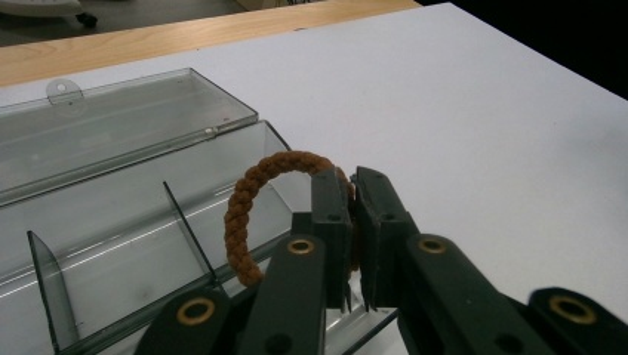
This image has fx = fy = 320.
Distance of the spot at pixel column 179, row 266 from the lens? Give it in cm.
16.4 cm.
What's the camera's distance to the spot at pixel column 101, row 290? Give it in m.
0.152 m.
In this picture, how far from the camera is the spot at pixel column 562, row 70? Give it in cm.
39.5 cm.
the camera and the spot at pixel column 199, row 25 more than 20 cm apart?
Yep.
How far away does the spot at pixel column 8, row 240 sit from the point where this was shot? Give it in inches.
5.5 in.
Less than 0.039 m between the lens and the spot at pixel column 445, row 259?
Nope.
